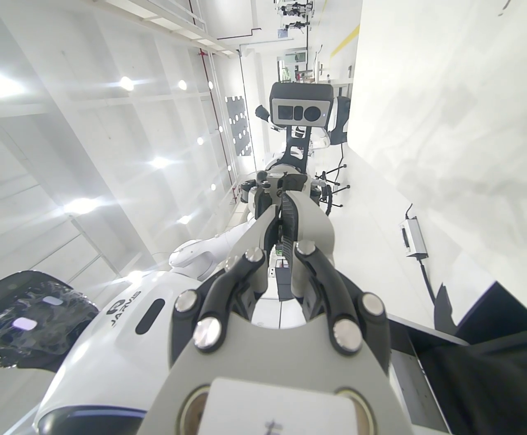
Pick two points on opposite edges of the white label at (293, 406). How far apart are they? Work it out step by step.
Actual size ~ 4.3 cm
Edge pixels: (206, 406), (353, 406)
Size in the image = 353 - 206 = 147 px
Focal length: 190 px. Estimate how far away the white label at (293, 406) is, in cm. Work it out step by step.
Depth = focal length * actual size / size in the image = 190 * 4.3 / 147 = 5.6 cm
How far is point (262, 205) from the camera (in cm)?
20.3
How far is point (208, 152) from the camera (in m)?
6.414
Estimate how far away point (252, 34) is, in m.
5.598
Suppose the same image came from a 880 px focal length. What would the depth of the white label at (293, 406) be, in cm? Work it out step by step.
Depth = focal length * actual size / size in the image = 880 * 4.3 / 147 = 25.7 cm
